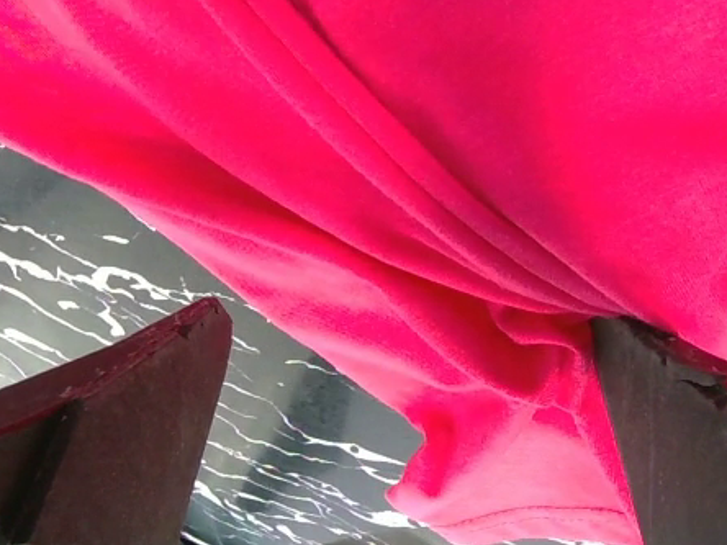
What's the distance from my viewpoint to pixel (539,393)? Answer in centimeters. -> 15.3
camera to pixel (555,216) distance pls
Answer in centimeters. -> 12.4
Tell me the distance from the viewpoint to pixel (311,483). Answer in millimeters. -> 309
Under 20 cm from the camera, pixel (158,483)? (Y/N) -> Y
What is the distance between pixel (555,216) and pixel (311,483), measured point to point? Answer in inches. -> 8.8
